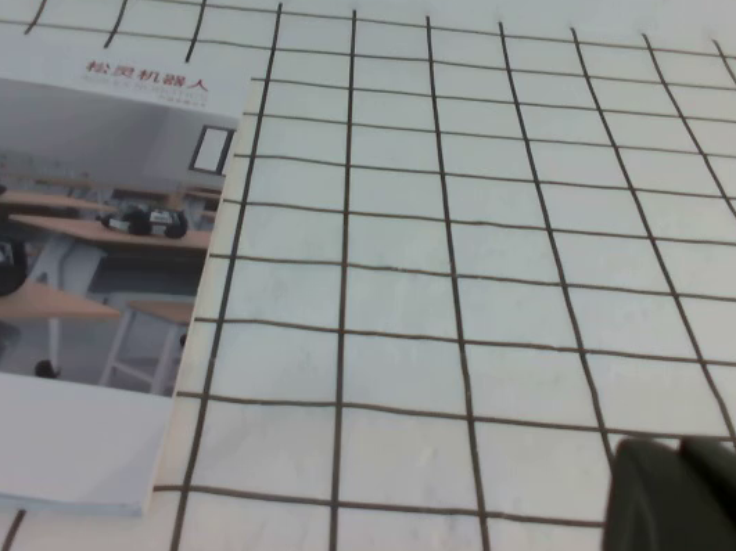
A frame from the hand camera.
- further back: point (294,517) or point (265,147): point (265,147)
- further back: point (56,334) or point (280,215): point (280,215)
- further back: point (469,43) or point (539,542): point (469,43)
- estimated depth of point (42,223): 13.9 inches
- 3D dist point (294,517) to point (265,147): 8.5 inches
